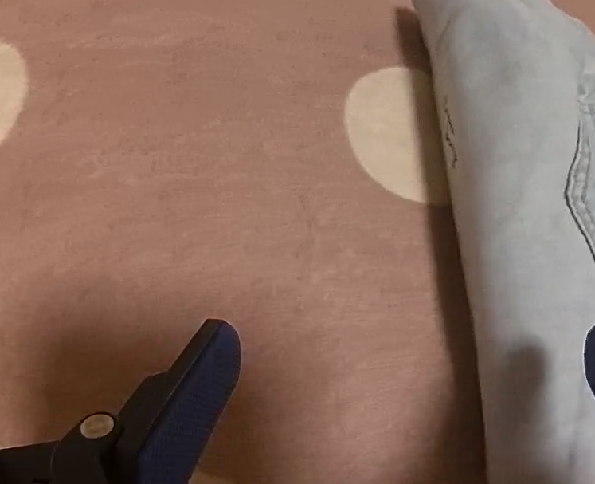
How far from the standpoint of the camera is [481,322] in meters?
0.14

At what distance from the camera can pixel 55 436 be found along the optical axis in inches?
4.90

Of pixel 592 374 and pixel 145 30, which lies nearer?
pixel 592 374

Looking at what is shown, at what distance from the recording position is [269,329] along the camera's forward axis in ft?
0.50

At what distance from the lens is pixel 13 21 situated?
6.91 inches

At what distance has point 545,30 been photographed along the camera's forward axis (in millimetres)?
163

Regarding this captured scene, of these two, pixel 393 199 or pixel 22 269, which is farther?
pixel 393 199

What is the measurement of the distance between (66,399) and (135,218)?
2.47 inches

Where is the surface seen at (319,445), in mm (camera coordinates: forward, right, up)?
(141, 4, -62)

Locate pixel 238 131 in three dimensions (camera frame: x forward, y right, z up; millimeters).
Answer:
(180, -23, 40)

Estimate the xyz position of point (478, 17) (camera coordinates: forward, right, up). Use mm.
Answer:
(172, 70, 90)

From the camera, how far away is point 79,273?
0.15 metres

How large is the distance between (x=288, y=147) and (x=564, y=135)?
3.99 inches

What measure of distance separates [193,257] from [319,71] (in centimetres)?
9.8

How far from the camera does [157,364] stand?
0.463ft

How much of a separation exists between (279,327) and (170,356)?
0.118 ft

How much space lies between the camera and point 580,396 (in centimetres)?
12.3

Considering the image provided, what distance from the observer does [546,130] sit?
5.94 inches

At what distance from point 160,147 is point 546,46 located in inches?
5.92

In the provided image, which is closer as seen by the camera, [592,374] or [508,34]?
[592,374]

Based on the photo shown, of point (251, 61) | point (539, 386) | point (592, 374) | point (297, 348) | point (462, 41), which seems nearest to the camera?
point (592, 374)

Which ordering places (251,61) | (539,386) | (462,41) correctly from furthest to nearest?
(251,61) → (462,41) → (539,386)

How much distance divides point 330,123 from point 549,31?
9.7 cm
